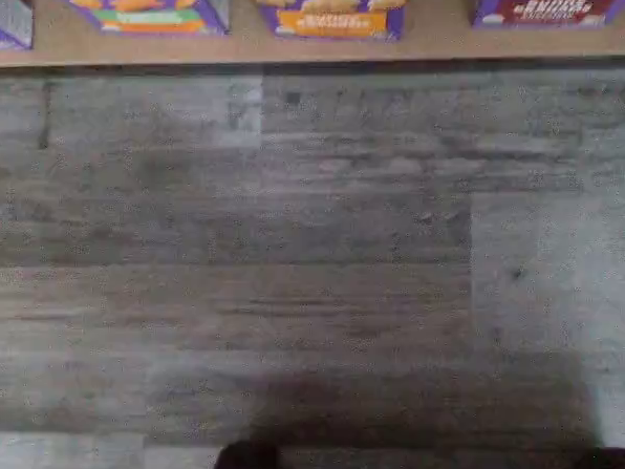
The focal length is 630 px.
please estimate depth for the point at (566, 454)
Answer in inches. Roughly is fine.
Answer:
28 inches.
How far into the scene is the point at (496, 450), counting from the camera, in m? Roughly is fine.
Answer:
0.72 metres.
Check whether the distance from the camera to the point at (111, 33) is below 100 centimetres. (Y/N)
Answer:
Y.
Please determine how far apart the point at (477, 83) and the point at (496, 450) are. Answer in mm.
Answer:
426 millimetres.
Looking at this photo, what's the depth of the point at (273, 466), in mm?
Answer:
715 millimetres.
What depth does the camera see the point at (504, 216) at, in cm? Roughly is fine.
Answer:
73 centimetres.
